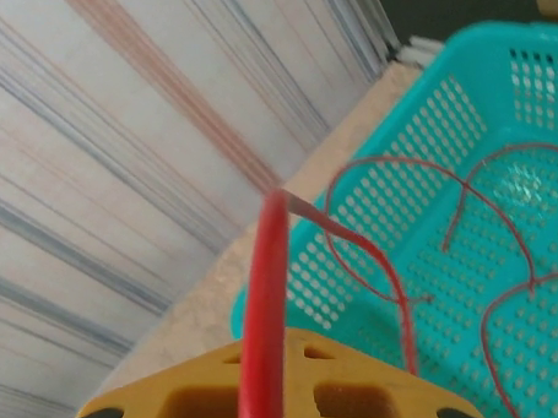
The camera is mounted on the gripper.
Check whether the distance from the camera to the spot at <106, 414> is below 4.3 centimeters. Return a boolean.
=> False
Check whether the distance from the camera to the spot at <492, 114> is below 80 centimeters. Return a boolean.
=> True
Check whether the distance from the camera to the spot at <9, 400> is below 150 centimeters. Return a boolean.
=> True
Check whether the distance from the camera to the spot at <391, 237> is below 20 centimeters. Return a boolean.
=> False
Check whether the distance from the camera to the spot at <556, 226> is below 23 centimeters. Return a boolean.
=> False
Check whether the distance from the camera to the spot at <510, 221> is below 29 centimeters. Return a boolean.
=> False
